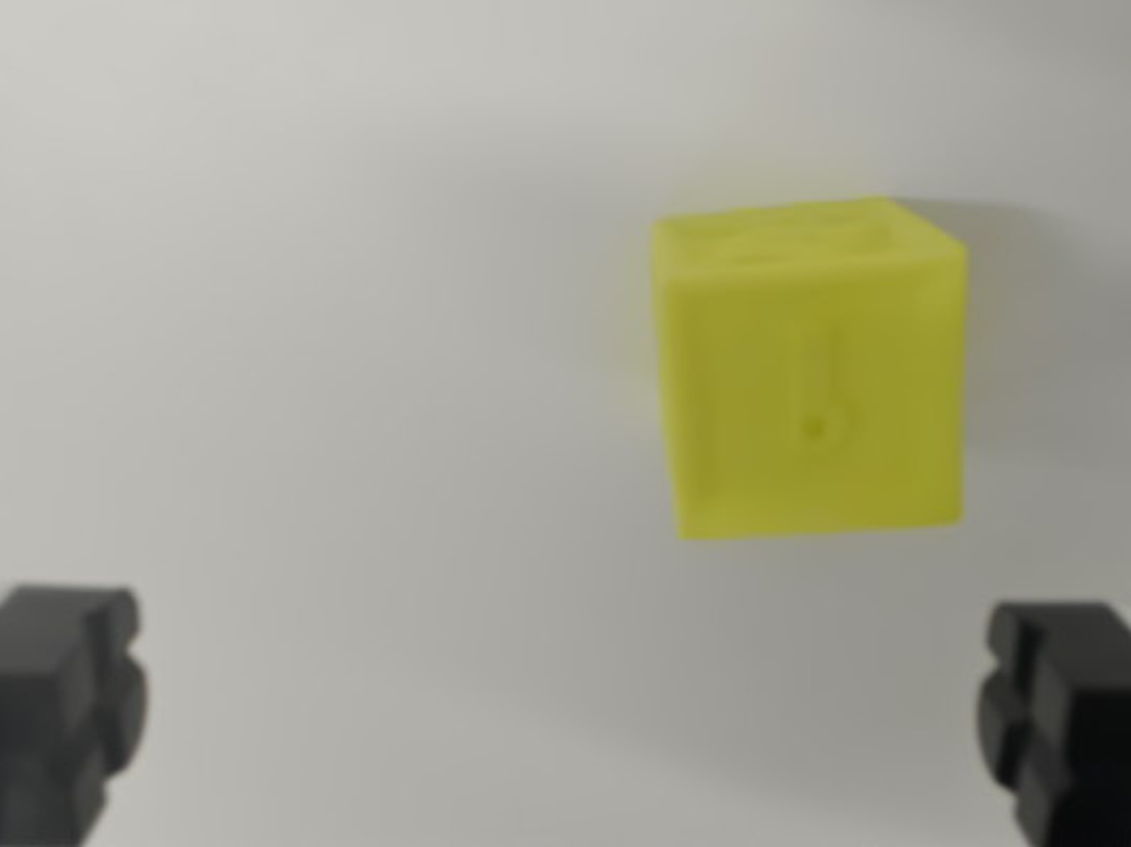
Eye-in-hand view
Input: is the small yellow cube thinner than 100 millimeters across
Reply YES or NO.
Output: YES.
